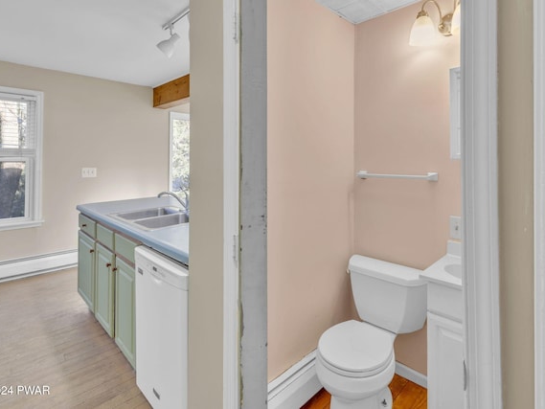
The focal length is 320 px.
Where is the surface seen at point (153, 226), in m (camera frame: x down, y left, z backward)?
(0.17, 0.89, -2.43)

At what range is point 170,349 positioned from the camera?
1422mm

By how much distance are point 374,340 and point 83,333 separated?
2167 mm

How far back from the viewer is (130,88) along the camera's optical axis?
4.28 meters

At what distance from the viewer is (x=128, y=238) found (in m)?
1.92

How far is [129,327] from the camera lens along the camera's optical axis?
75.3 inches

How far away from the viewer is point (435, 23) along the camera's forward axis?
171 cm

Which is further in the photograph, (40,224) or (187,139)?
(187,139)

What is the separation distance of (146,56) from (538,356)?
3.68 meters

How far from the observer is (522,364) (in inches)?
15.9

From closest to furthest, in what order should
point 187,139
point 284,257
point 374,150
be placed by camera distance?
point 284,257 < point 374,150 < point 187,139

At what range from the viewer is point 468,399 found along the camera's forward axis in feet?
1.50

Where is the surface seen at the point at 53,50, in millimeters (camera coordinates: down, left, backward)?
(-1474, 2092, -3106)

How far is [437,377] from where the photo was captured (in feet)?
4.63

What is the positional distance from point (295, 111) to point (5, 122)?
11.6 feet

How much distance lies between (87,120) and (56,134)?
39 cm

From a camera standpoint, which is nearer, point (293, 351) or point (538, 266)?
point (538, 266)

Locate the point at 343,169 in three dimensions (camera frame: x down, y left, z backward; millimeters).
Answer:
(-232, -466, -2054)

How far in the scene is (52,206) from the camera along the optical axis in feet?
12.6

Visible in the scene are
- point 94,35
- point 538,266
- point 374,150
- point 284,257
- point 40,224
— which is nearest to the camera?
point 538,266

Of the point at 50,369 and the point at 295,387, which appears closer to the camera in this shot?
the point at 295,387

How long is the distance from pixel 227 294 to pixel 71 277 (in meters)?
3.42

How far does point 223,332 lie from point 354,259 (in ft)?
3.79
